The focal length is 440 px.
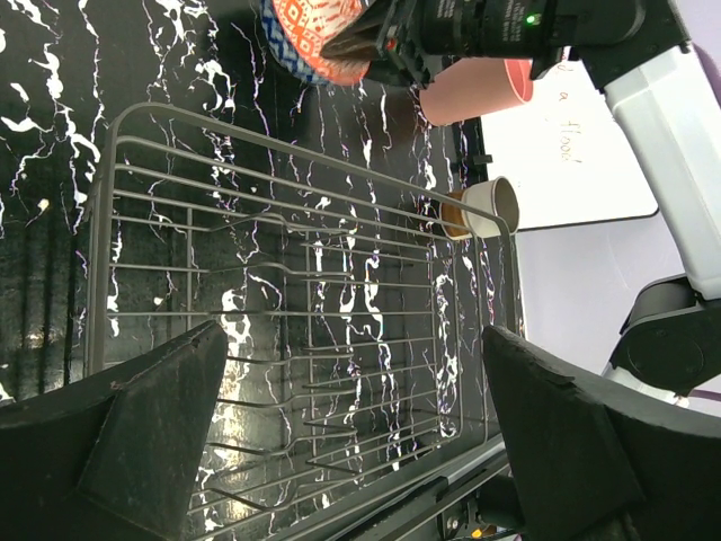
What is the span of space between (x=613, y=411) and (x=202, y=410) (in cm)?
10.2

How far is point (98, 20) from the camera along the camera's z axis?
0.975 ft

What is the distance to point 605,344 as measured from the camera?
0.773m

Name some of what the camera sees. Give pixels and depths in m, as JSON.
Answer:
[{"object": "tiny green light", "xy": [532, 18], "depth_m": 0.325}]

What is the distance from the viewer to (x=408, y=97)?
57.1cm

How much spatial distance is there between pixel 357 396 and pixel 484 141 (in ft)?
1.440

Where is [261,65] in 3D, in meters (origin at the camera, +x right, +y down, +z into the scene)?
(-0.091, -0.190, 0.398)

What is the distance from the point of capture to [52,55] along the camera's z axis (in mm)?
275

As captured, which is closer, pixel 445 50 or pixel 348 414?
pixel 445 50

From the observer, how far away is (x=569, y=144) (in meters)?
0.687

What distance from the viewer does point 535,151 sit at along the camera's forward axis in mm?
679

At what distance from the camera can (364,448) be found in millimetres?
445

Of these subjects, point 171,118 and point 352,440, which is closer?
point 171,118

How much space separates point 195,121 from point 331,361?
0.241 metres

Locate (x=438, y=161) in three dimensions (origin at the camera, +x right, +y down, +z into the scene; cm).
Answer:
(10.7, -15.7, 61.0)

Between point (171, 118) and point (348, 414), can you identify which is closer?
point (171, 118)

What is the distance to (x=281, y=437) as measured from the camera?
0.373 metres

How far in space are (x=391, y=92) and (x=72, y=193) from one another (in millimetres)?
388
